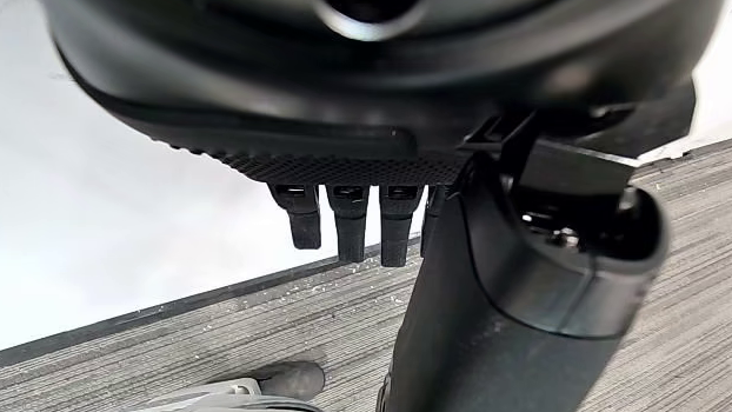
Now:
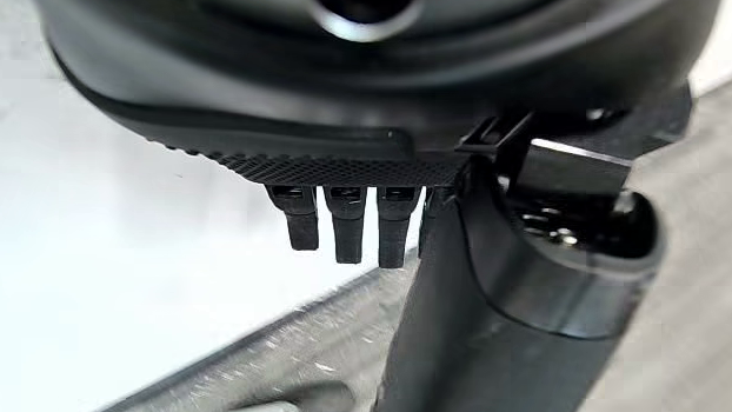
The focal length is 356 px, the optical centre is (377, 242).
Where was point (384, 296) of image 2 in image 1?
hidden
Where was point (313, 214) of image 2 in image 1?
on the gripper
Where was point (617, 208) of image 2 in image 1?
on the gripper
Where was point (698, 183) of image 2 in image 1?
[699, 202]
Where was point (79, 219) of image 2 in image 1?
hidden
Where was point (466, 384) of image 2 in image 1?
on the gripper
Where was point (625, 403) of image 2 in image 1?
[617, 363]
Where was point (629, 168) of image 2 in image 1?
on the gripper
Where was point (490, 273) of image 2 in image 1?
on the gripper
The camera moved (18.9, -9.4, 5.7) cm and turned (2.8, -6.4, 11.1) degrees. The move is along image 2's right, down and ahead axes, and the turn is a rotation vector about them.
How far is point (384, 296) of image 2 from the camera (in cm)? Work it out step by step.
Match in image 1: hidden, so can't triangulate
Depth ≈ 58.2 cm
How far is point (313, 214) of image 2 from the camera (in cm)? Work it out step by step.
Match in image 1: it moves with the camera, so can't triangulate
Depth ≈ 13.7 cm
